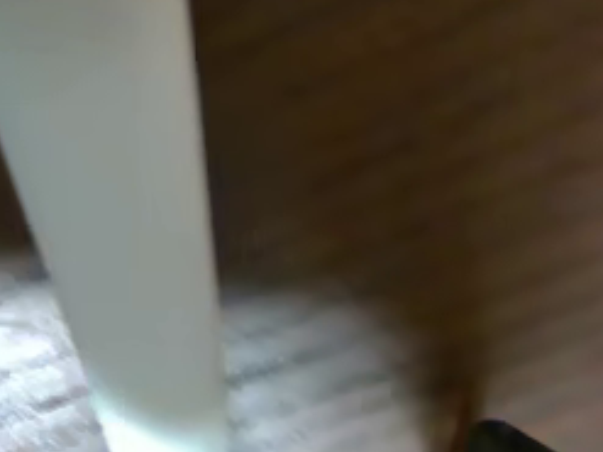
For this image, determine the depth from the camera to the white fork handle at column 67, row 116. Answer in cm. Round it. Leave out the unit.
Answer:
8
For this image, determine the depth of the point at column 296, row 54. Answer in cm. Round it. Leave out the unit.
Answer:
8
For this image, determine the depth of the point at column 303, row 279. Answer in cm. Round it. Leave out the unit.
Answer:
9
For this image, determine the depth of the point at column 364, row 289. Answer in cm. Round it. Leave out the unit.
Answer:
9
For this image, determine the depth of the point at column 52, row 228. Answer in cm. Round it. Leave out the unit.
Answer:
8
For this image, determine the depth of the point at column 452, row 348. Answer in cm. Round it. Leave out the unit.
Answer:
10
